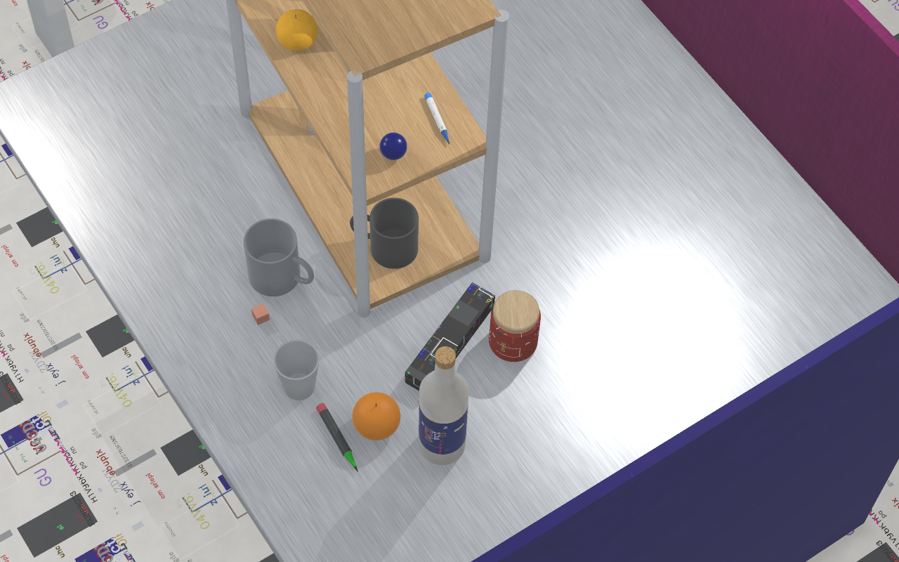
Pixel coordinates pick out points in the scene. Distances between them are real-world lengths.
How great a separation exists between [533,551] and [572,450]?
0.409 metres

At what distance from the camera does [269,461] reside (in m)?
2.933

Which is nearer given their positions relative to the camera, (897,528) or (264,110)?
(264,110)

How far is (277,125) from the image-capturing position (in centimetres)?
325.1

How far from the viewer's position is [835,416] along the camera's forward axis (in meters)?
2.970

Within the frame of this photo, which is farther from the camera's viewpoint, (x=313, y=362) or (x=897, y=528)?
(x=897, y=528)

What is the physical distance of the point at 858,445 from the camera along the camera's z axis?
10.519ft

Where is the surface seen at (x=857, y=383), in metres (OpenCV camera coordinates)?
(0.646, 0.163, 2.893)

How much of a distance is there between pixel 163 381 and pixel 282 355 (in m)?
0.213

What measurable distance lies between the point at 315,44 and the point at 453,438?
67.1cm

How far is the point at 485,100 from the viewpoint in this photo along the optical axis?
10.855 ft

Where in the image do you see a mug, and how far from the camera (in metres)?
[393,232], 3.136 metres

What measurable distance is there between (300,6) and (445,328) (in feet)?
1.900

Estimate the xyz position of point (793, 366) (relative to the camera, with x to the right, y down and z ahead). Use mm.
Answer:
(505, 125, 2674)

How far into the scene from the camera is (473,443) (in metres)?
2.957

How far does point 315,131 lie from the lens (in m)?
2.864

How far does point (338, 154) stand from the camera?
2835mm

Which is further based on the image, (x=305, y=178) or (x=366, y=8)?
(x=305, y=178)

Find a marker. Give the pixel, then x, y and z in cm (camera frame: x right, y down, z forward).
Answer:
(336, 433), at (-18.3, 24.6, 294.3)
